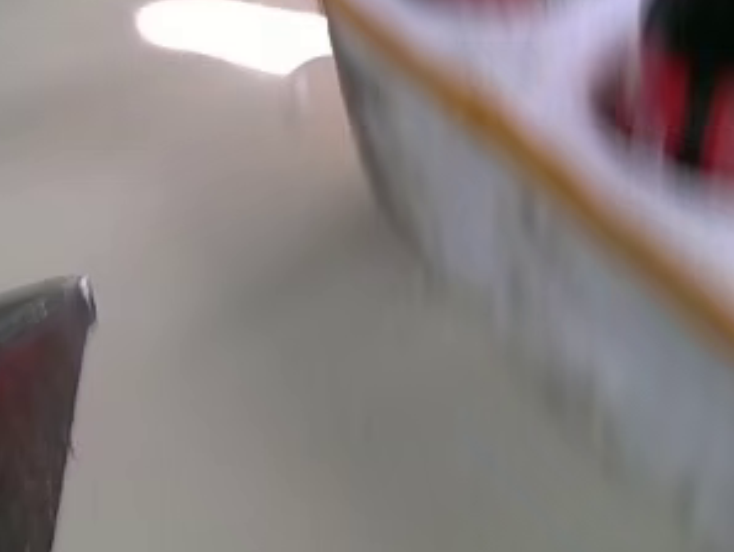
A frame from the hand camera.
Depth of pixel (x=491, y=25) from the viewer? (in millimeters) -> 246
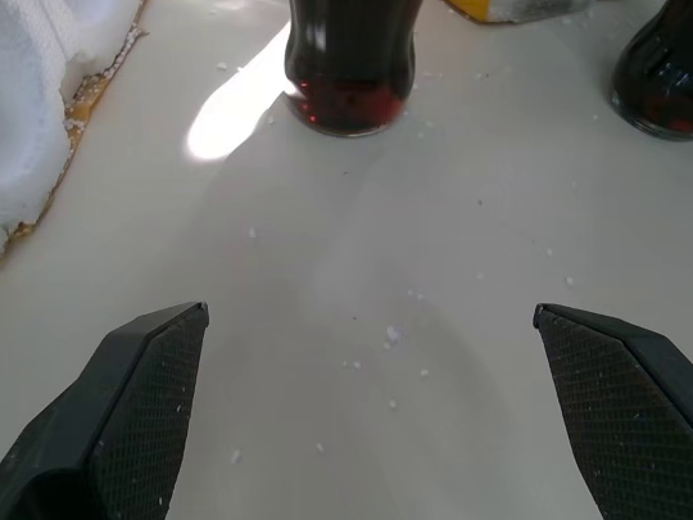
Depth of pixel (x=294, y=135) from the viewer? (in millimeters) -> 222
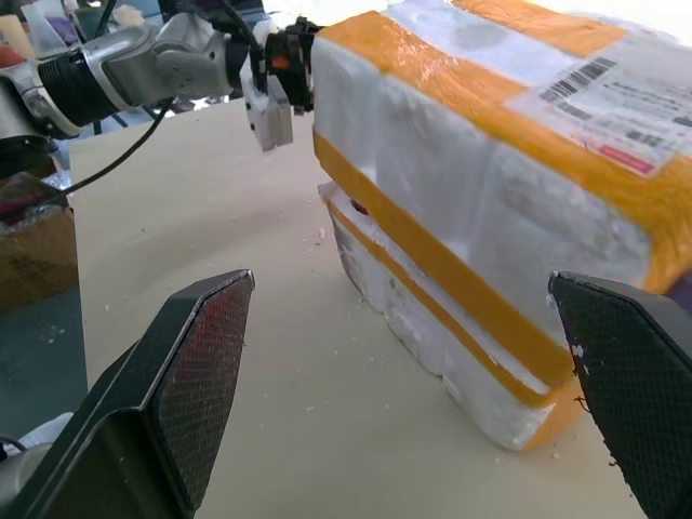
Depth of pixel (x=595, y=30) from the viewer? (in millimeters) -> 220
